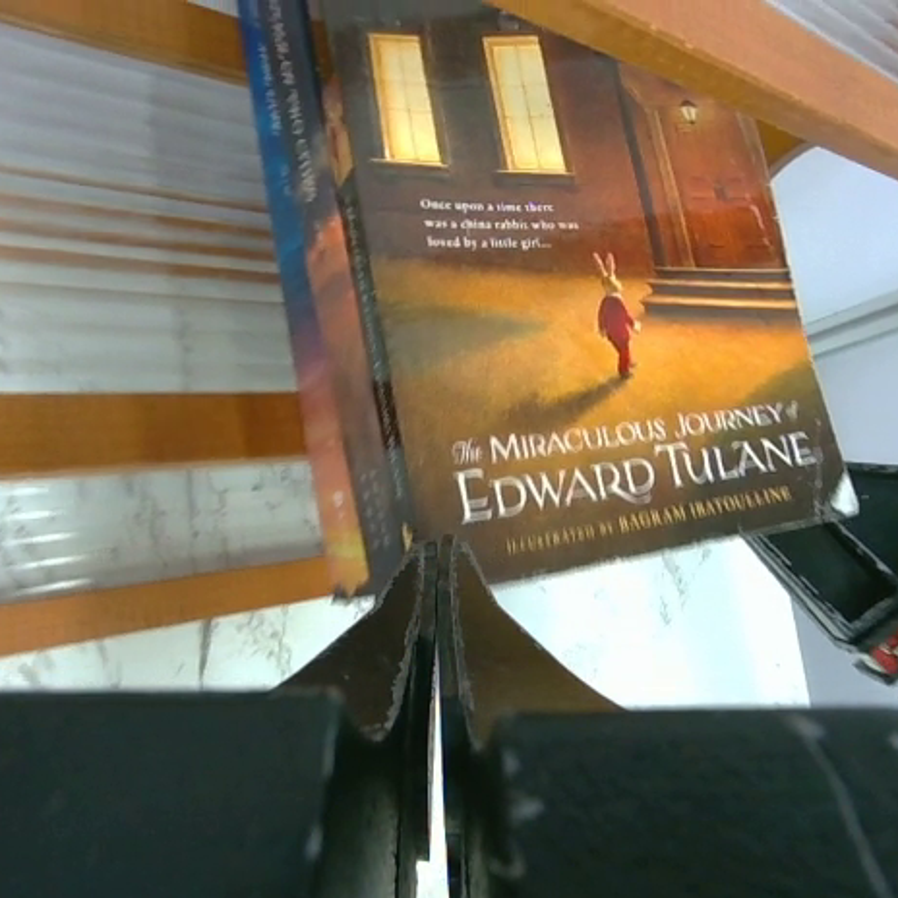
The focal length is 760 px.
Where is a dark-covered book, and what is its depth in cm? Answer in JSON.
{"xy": [562, 337], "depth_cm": 19.2}
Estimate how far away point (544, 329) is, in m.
0.191
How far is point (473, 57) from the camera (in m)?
0.195
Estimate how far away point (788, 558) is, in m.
0.255
